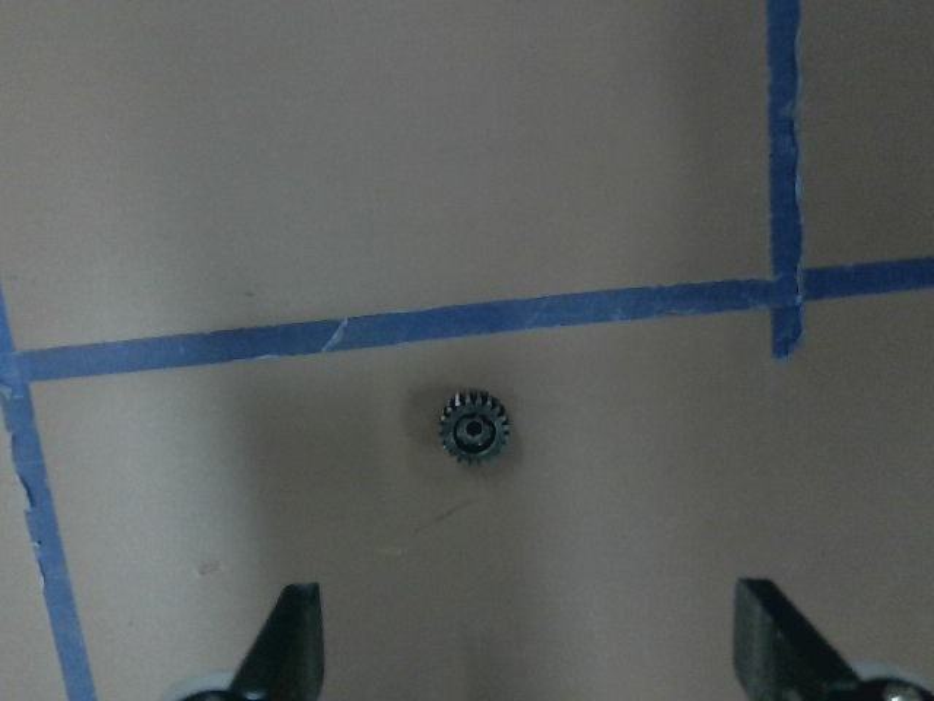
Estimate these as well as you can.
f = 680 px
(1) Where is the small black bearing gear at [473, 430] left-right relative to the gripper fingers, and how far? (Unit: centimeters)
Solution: 1.2 centimeters left.
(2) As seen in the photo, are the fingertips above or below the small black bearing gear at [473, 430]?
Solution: Below.
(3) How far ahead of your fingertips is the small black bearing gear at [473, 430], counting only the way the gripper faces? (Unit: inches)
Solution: ~2.2 inches.
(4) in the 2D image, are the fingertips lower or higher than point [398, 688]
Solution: Higher.
